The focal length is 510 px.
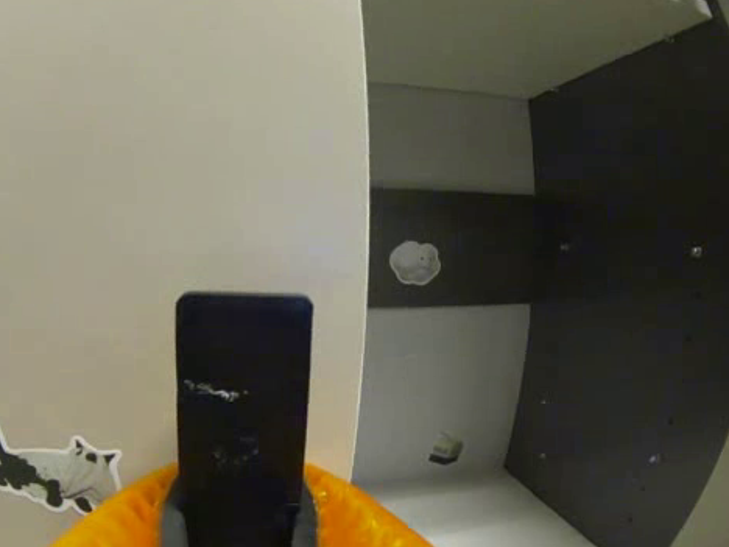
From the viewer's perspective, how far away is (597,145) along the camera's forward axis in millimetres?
382

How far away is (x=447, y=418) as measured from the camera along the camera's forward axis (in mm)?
499

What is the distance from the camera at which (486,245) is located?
1.605 ft

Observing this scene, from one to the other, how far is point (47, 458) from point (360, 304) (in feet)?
0.389

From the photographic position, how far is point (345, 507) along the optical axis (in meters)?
0.113

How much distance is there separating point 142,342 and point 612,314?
1.185 feet

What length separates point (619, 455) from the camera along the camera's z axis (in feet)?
1.118

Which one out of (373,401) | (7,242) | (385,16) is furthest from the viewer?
(373,401)

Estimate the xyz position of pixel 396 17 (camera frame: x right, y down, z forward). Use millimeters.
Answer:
(31, -188, 291)

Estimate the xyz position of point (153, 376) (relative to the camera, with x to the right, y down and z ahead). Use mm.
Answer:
(-61, 36, 136)

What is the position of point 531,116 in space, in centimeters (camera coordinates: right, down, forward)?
(18.4, -17.9, 48.1)

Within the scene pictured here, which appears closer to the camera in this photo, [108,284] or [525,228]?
[108,284]

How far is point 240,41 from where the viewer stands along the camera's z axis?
0.437ft

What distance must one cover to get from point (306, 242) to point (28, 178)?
3.44 inches

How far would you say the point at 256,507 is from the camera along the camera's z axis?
109 mm

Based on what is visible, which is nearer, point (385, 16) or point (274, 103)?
point (274, 103)

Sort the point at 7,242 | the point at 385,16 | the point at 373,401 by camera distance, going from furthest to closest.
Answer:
the point at 373,401 → the point at 385,16 → the point at 7,242

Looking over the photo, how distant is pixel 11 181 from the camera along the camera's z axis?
0.392 feet

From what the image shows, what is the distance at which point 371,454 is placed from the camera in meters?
0.484

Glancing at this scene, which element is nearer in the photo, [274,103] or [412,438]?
[274,103]

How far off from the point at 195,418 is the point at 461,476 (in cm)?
47.9

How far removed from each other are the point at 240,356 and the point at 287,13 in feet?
0.385

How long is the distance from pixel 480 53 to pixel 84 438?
0.386 metres
